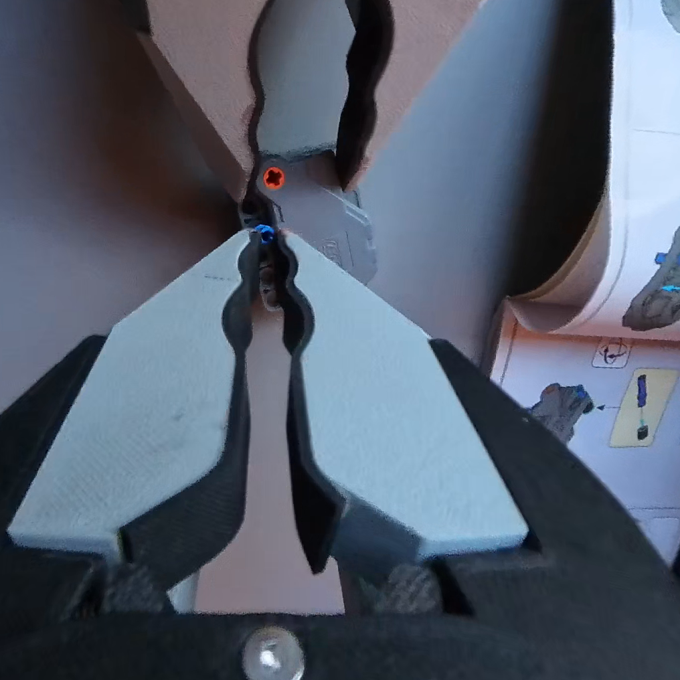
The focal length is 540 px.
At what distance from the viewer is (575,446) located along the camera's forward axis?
10.14 inches

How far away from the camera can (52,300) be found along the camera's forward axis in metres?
0.170

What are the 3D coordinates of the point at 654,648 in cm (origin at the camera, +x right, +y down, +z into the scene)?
(3.1, 3.0, 6.3)

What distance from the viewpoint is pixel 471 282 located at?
213 millimetres

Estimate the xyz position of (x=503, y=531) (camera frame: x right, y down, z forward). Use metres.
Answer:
(0.019, 0.022, 0.071)

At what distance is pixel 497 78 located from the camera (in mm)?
185

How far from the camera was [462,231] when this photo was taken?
8.03 inches

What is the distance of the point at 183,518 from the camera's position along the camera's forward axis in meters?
0.068

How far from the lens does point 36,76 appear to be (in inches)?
5.64

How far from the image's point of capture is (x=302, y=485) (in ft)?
0.252

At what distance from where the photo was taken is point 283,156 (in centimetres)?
15.6

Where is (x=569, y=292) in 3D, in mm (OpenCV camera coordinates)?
(74, -18, 191)
